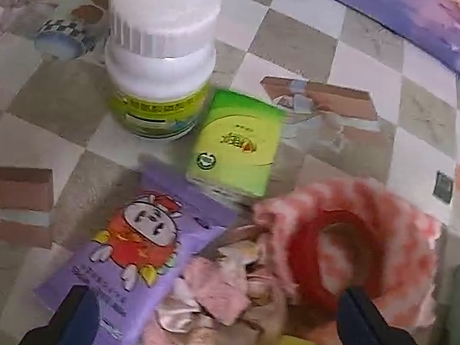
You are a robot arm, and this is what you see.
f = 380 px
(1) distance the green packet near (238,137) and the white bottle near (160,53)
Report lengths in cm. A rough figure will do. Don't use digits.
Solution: eight centimetres
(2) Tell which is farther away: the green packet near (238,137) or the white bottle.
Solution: the green packet
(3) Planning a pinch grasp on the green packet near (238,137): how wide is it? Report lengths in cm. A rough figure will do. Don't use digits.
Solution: five centimetres
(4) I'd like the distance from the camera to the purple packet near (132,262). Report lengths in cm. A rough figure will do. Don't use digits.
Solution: nineteen centimetres
